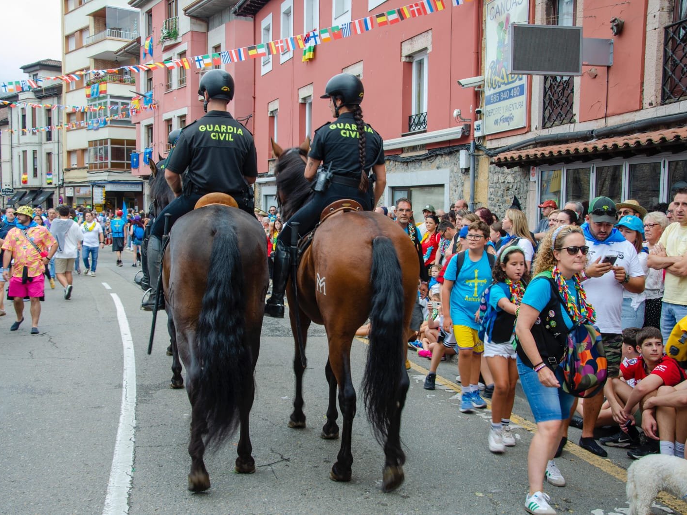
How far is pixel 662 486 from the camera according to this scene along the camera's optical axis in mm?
3523

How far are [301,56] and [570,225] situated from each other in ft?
61.8

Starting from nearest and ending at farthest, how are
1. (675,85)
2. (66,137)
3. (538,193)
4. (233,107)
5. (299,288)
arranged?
(299,288) → (675,85) → (538,193) → (233,107) → (66,137)

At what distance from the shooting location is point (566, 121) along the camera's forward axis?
11.3 meters

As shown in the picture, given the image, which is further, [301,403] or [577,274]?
[301,403]

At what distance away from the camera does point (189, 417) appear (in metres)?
5.37

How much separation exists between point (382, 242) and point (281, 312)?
1396 millimetres

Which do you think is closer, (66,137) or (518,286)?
(518,286)

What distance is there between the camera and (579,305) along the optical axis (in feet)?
12.7

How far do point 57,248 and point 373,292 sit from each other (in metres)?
10.9

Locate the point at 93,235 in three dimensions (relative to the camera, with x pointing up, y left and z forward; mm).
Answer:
(656, 7496, 18508)

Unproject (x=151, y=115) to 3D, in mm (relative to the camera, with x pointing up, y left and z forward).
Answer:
(8330, 11244, 36145)

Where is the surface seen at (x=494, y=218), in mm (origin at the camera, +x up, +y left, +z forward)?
(590, -2260, 9303)

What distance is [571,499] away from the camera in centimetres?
393

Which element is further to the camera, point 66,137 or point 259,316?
point 66,137

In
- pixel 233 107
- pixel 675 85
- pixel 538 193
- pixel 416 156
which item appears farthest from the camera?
pixel 233 107

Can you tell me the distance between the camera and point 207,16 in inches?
1206

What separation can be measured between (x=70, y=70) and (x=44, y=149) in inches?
346

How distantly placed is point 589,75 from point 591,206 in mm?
5848

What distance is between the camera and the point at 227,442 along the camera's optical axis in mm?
3890

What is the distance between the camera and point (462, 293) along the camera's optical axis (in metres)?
5.87

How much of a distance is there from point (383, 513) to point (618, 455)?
2259 mm

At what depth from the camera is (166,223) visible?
506 centimetres
